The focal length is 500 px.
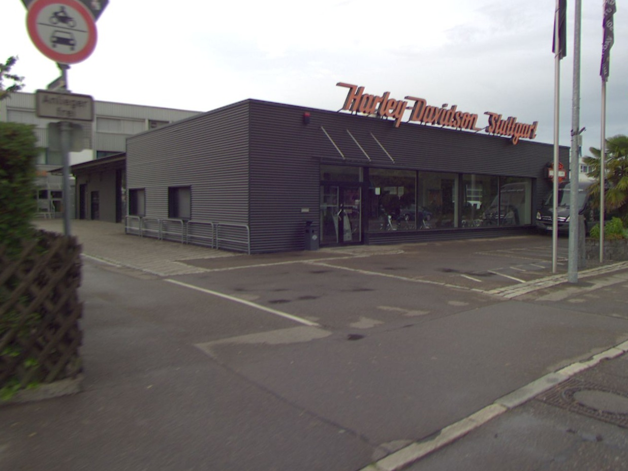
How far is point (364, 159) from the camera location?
15.4 m

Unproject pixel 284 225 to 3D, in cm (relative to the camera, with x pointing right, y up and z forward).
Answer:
(-92, 31, 1527)

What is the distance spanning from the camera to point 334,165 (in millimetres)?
19833

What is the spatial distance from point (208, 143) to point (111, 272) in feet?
22.2

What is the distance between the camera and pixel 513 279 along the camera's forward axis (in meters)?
10.1

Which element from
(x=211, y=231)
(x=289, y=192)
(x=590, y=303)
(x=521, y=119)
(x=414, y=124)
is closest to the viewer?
(x=590, y=303)

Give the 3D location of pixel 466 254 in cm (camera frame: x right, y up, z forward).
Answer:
(444, -52, 1490)

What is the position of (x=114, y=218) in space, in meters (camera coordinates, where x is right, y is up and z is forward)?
(-13.37, 1.10, 33.44)

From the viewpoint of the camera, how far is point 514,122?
22501 mm

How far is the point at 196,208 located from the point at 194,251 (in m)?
2.53

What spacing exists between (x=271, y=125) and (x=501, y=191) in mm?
12714

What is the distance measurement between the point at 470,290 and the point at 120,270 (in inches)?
296

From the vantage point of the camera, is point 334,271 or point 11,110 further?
point 11,110

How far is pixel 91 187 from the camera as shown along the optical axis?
125 feet

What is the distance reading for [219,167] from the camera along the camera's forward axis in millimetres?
15869

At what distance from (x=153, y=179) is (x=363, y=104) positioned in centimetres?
941

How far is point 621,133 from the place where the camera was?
57.9 feet

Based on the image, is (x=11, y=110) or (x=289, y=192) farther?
(x=11, y=110)

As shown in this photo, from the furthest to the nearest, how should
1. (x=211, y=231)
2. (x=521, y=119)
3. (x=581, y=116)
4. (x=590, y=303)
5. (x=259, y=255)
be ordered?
(x=521, y=119) → (x=211, y=231) → (x=259, y=255) → (x=581, y=116) → (x=590, y=303)

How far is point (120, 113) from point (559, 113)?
45.6m

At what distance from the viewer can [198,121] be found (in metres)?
16.8

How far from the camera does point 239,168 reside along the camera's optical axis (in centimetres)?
1508
